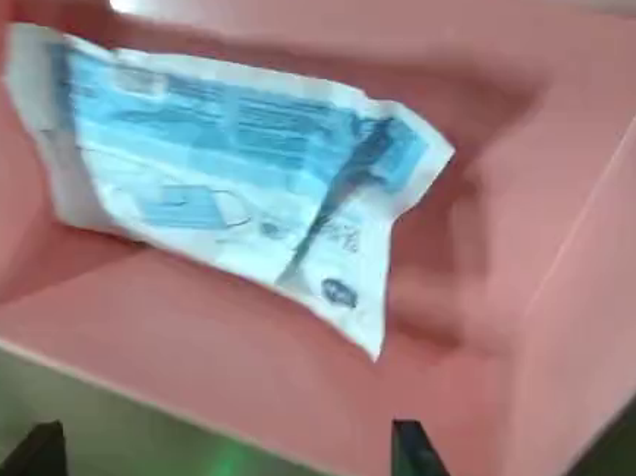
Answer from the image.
**Question:** Check whether the end effector's approach axis comes within 0.035 m of the packet. Yes or no?
**Answer:** No.

**Question:** How far in the gripper's pointing direction does the packet lie beyond the fingertips?
**Answer:** About 0.140 m along the axis.

